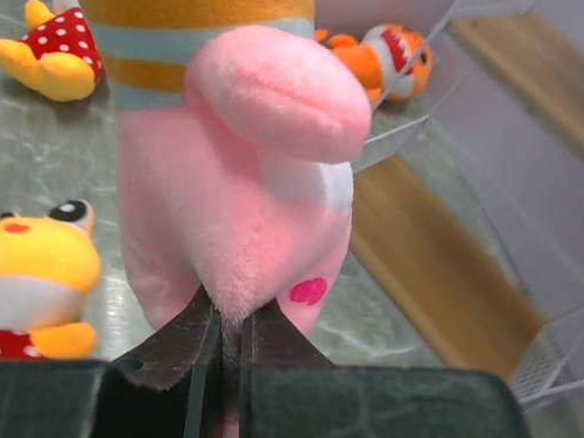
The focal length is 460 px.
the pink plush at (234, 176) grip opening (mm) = 65
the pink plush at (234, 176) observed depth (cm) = 10.8
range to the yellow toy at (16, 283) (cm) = 28.9
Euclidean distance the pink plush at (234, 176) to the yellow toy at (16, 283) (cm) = 23.8
